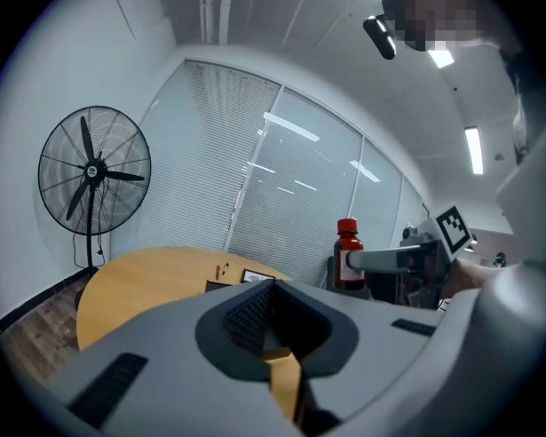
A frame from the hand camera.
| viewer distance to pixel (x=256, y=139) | 101.7 cm. |
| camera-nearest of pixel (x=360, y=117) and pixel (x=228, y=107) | Pixel (x=228, y=107). |
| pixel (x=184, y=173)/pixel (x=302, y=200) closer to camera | Pixel (x=184, y=173). |
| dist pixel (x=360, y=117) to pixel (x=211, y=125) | 175.9 cm. |
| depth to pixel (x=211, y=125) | 90.2 cm. |
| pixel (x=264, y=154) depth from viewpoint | 104.5 cm. |
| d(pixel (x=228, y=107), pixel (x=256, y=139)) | 39.8 cm. |
